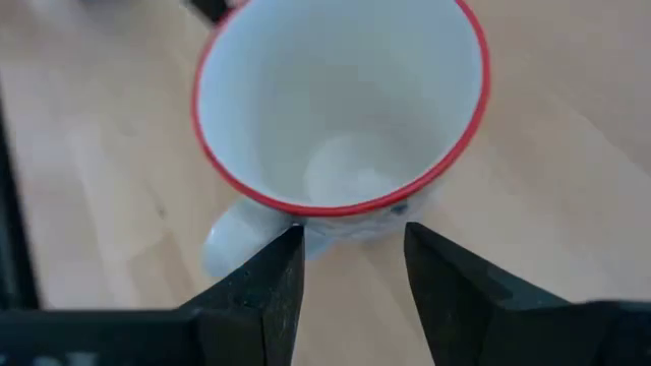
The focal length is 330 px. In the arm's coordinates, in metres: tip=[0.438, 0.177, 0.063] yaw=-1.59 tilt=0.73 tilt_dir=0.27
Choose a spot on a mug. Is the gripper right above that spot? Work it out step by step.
Mug: pixel (340, 95)
Where the gripper would land: (357, 240)
Offset right in the image ~ -0.007 m
Offset up in the image ~ 0.064 m
Image right, in the arm's axes = (cos(yaw), sin(yaw)) = (cos(-1.59), sin(-1.59)) = (-0.019, -1.000)
Image up, in the arm's axes = (-sin(yaw), cos(yaw)) = (1.000, -0.019)
Move = offset right * image right + offset up * image up = -0.007 * (-0.019, -1.000) + 0.064 * (1.000, -0.019) = (0.064, 0.006) m
Target = tip + move = (0.438, 0.177) + (0.064, 0.006) = (0.502, 0.183) m
Length of the move = sqrt(0.064**2 + 0.006**2) = 0.064 m
Lined up (within 0.02 m)? 0.064 >= 0.02, so no
